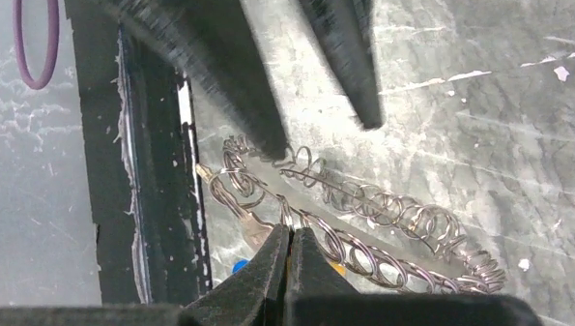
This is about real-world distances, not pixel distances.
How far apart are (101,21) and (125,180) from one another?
0.141 meters

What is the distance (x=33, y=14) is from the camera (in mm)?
421

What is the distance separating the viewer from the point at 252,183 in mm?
314

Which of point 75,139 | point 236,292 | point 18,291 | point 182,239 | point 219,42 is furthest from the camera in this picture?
point 18,291

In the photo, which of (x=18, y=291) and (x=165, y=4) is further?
(x=18, y=291)

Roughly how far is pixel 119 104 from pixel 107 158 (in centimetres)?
4.7

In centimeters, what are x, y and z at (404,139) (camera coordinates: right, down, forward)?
(7.6, -1.5, 26.9)

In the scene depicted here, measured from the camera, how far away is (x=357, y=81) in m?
0.104

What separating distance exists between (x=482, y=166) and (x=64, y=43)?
14.77 inches

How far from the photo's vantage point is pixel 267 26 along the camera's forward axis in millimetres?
315

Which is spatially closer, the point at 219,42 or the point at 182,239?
the point at 219,42

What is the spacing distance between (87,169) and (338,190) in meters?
0.236

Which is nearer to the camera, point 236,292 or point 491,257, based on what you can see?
point 236,292

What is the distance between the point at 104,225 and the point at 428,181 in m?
0.278

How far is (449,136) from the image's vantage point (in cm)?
25.7

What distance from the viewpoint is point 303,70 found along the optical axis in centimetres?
30.1

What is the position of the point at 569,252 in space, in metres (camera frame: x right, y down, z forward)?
(0.161, 0.051, 0.227)

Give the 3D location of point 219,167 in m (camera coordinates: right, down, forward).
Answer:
(-0.052, 0.004, 0.329)

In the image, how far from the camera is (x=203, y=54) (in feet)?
0.343

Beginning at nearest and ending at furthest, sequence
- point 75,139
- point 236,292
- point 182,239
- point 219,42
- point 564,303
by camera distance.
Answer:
point 236,292 → point 219,42 → point 564,303 → point 182,239 → point 75,139

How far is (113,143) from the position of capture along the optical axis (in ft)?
1.217

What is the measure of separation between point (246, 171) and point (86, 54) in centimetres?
19.4

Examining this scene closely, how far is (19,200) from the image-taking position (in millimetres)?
427
